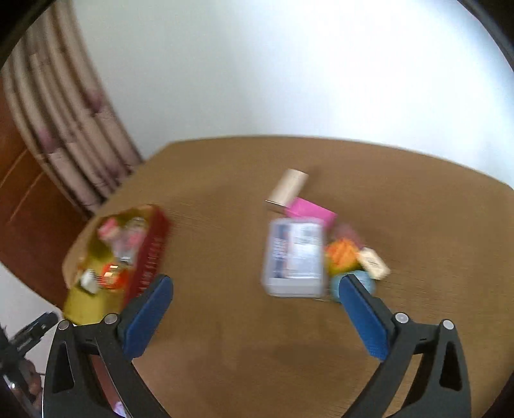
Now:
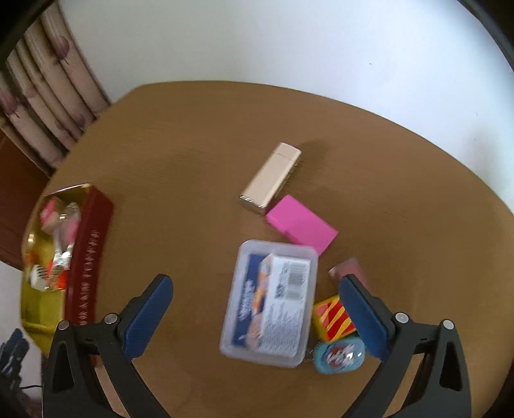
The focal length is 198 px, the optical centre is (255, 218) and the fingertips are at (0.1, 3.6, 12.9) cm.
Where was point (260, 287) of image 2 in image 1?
[286, 241]
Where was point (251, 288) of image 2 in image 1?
[279, 242]
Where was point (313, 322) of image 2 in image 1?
[327, 264]
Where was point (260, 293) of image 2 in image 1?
[286, 244]
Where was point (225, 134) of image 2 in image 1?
[251, 170]
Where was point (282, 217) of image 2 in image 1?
[297, 209]
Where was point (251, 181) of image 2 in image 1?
[272, 192]
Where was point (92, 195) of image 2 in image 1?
[153, 210]
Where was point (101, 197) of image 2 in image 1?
[160, 212]
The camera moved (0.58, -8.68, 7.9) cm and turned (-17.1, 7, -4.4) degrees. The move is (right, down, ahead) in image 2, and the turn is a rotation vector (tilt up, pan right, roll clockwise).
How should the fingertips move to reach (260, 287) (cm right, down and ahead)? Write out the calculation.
Match in image 1: (286, 241)
Lens distortion: small
Corrected for the turn = (286, 241) rotated by (17.1, -7, 4.4) degrees = (262, 183)
Shift in y = 183 - 287 = -104 px
Pixels from centre = 183 - 218 = -35 px
Depth = (focal length * move down - pixels from centre * move ahead) / shift = (198 * (-8.68) - (-35) * 7.9) / (-104) = (-1718.64 - (-276.5)) / (-104) = -1442.14 / (-104) = 13.9 cm
Right of the camera ~ 0.4 cm
Down from the camera ~ 5.0 cm
Offset = (right, down, depth) - fingertips = (0.4, 5.0, 13.9) - (0.1, 3.6, 12.9) = (0.3, 1.4, 1.0) cm
Between the fingers? maybe
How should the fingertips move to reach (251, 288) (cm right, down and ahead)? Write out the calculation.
Match in image 1: (279, 242)
Lens distortion: small
Corrected for the turn = (279, 242) rotated by (17.1, -7, 4.4) degrees = (255, 183)
Shift in y = 183 - 288 = -105 px
Pixels from centre = 183 - 218 = -35 px
Depth = (focal length * move down - pixels from centre * move ahead) / shift = (198 * (-8.68) - (-35) * 7.9) / (-105) = (-1718.64 - (-276.5)) / (-105) = -1442.14 / (-105) = 13.7 cm
Right of the camera ~ -0.3 cm
Down from the camera ~ 5.0 cm
Offset = (right, down, depth) - fingertips = (-0.3, 5.0, 13.7) - (0.1, 3.6, 12.9) = (-0.4, 1.4, 0.8) cm
Between the fingers? maybe
